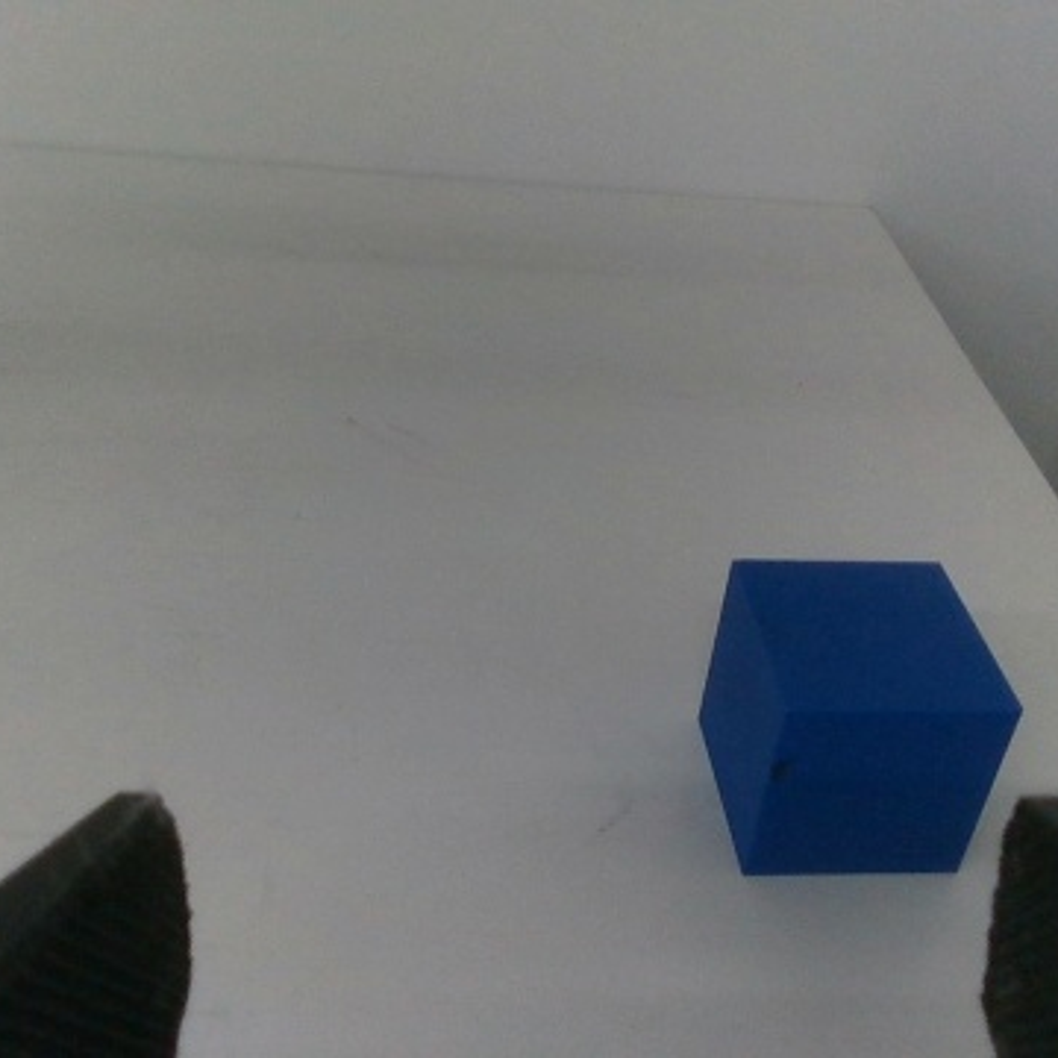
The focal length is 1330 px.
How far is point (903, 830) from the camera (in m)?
0.296
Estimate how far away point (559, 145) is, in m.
0.617
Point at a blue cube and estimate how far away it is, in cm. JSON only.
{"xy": [862, 709], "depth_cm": 27.2}
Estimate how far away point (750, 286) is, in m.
0.561
